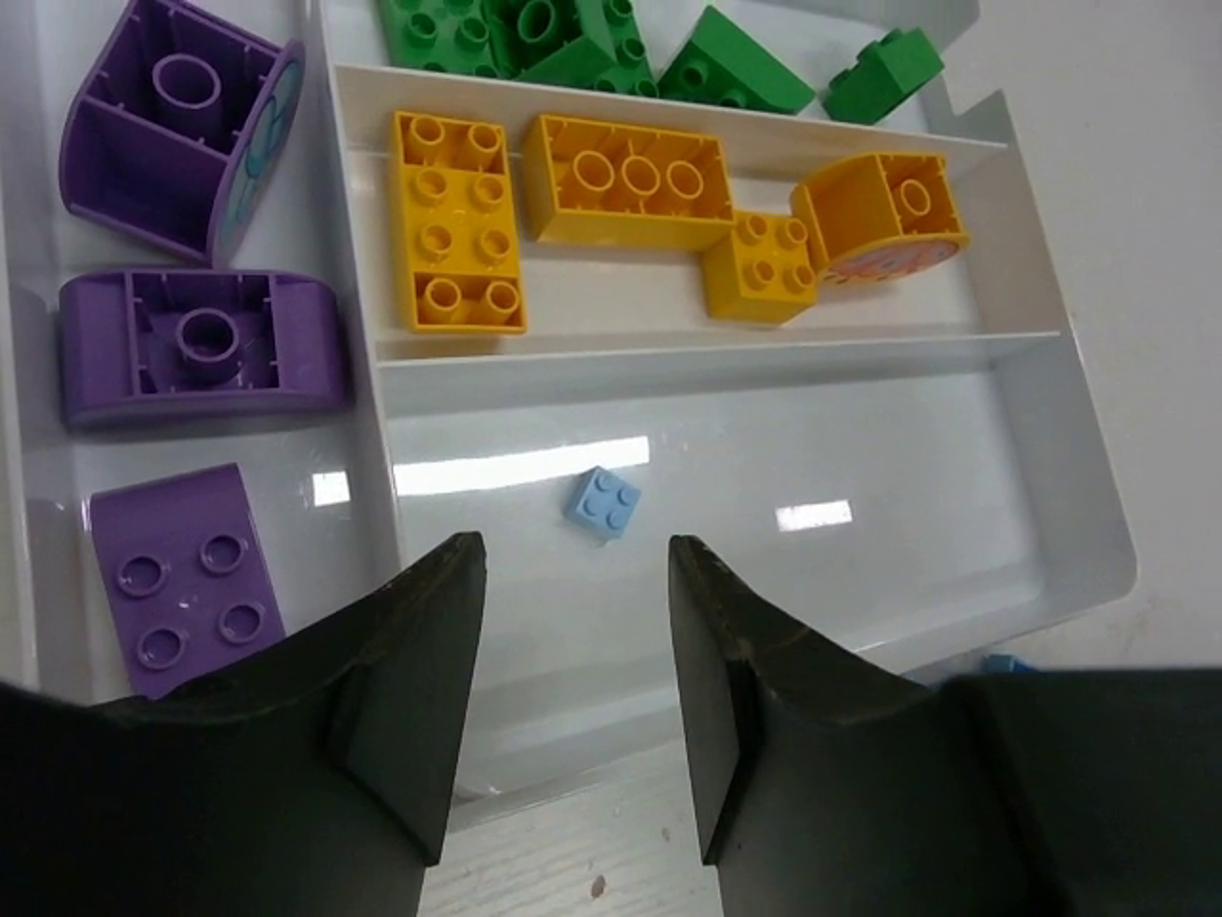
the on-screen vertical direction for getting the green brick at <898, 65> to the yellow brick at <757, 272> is down
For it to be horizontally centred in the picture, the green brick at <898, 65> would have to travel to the left.
